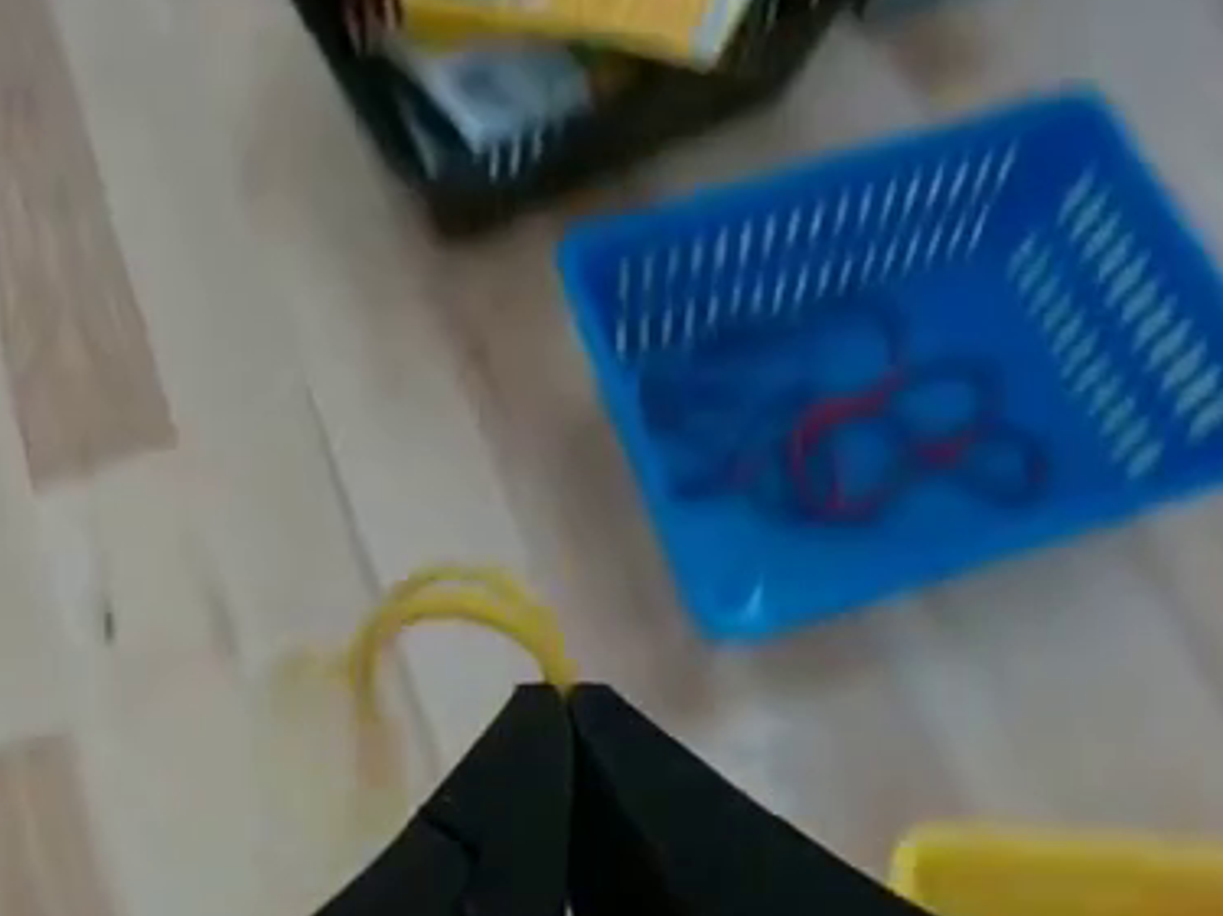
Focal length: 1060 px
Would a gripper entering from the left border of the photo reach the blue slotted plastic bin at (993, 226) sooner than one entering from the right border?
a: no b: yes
a
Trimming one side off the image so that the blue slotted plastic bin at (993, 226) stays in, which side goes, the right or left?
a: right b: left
b
